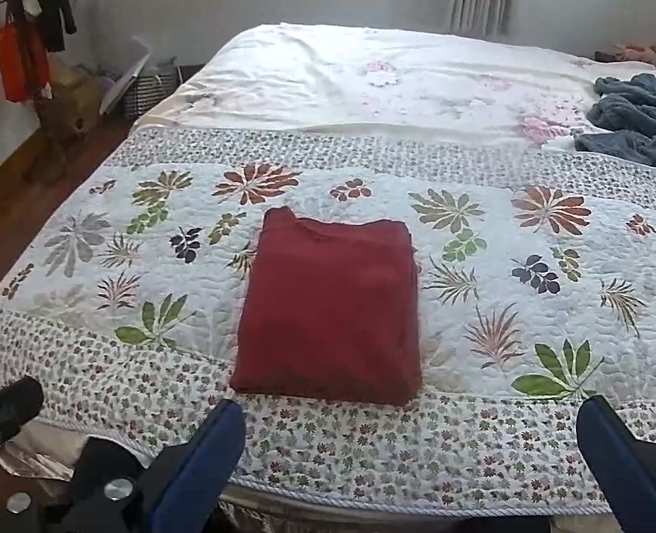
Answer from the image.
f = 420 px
Q: I want to know how far pixel [408, 223] is from the camera. In centimetres, please. Roughly is fine.
A: around 71cm
Q: Need depth of pixel [157, 99] from the camera. In centimetres, please. Roughly is fine.
A: around 219cm
Q: Tell me which of pixel [537, 25] and pixel [324, 134] is more distant from the lens.
A: pixel [537, 25]
Q: Tell me if pixel [579, 240] is nearer to the camera than 140cm. (yes/no)
A: yes
Q: How far away from the viewer does pixel [106, 75] sit (centimetres)? Roughly is fine.
A: around 225cm
Q: What distance separates pixel [592, 103] from the camera (centimetres)? Roughly is fine.
A: around 105cm
